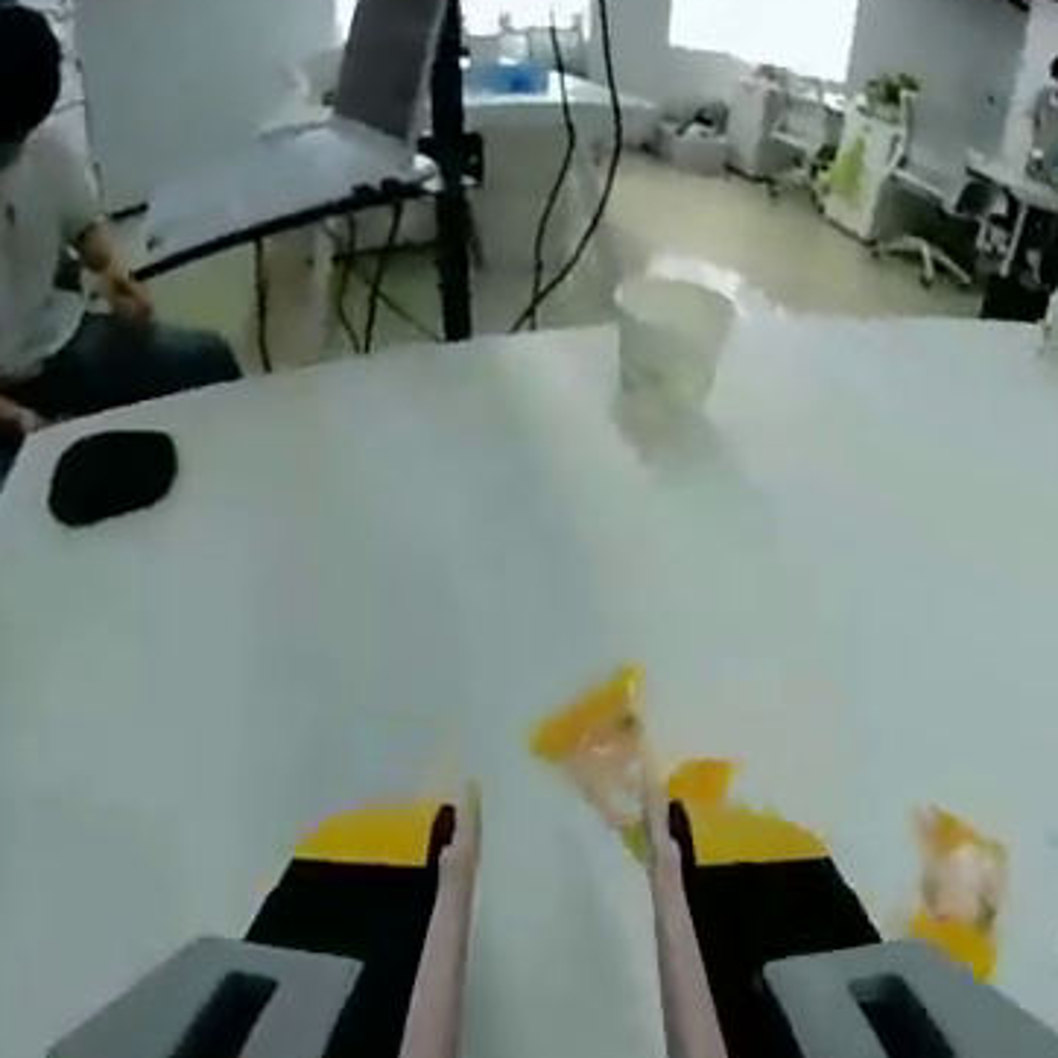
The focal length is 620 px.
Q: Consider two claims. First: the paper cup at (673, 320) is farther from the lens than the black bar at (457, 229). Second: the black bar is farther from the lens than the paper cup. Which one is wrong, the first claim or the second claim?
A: the first claim
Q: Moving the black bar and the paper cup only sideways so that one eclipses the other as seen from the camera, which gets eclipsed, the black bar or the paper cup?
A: the black bar
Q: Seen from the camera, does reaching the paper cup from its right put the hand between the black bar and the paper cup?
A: no
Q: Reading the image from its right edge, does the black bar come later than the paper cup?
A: yes
